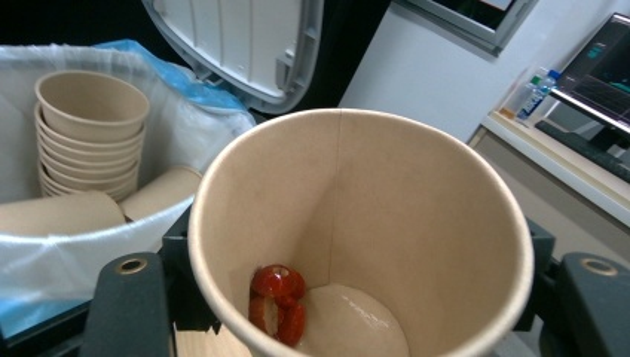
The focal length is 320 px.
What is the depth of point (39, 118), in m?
0.23
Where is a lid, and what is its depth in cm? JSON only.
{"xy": [245, 42], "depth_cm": 24.9}
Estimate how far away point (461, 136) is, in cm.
135.9
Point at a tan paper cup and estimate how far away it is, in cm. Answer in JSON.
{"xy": [346, 195], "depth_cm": 12.6}
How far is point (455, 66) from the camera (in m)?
1.32
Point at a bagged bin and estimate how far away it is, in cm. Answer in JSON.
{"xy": [51, 264], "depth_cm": 14.8}
